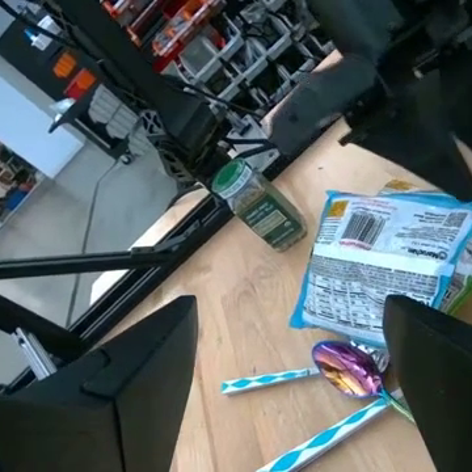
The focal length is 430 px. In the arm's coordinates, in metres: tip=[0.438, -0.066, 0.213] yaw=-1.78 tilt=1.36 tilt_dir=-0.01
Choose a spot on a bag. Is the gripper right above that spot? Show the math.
Bag: pixel (391, 256)
Going straight down, the gripper lands: right of the picture
Error right in the picture ~ -0.001 m
Error up in the picture ~ 0.135 m
Picture right, in the arm's axes = (cos(yaw), sin(yaw)) = (cos(-1.78), sin(-1.78)) = (-0.208, -0.978)
Picture up, in the arm's axes = (-sin(yaw), cos(yaw)) = (0.978, -0.208)
Move = error right * picture right + error up * picture up = -0.001 * (-0.208, -0.978) + 0.135 * (0.978, -0.208) = (0.132, -0.027) m
Goal = tip + move = (0.438, -0.066) + (0.132, -0.027) = (0.570, -0.093) m
Length of the move = sqrt(0.132**2 + (-0.027)**2) = 0.135 m
Lined up (within 0.02 m)? 0.135 >= 0.02, so no
